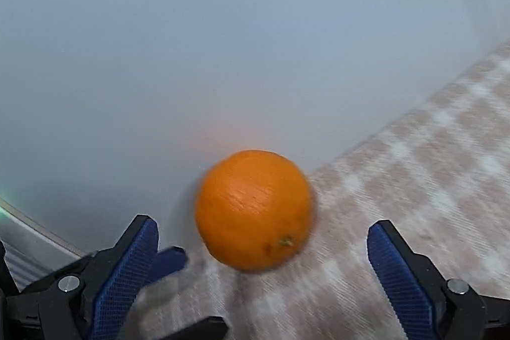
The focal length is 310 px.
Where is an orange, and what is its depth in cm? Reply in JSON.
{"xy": [255, 213], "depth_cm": 16.2}
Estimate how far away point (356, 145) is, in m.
0.218
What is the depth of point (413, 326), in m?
0.068
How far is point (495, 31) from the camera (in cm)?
18.6
